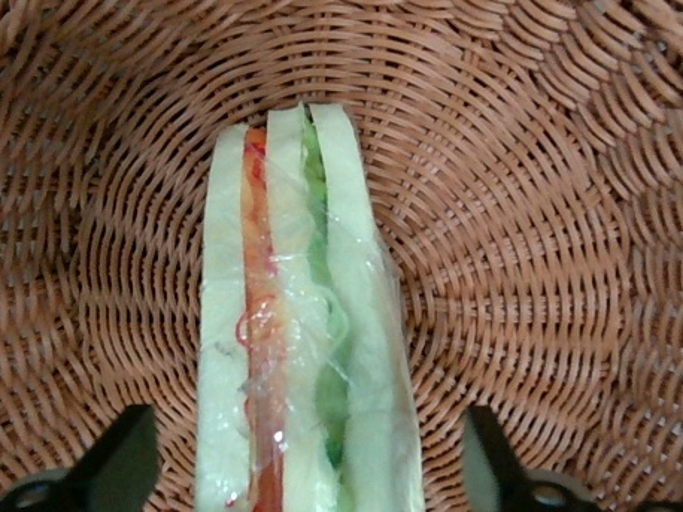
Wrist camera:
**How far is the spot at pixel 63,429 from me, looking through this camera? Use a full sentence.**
The z-distance from the camera to the spot at pixel 63,429 is 23.5 cm.

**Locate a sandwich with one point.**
301,361

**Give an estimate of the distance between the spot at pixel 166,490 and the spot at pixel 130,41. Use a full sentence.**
A straight line from the spot at pixel 166,490 to the spot at pixel 130,41 would be 17.8 cm long.

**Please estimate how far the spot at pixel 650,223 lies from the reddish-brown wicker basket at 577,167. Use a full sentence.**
The straight-line distance between the spot at pixel 650,223 and the reddish-brown wicker basket at 577,167 is 3.1 cm.

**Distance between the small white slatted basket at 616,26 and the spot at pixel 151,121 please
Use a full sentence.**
I'd need a view that shows the small white slatted basket, and this one doesn't.

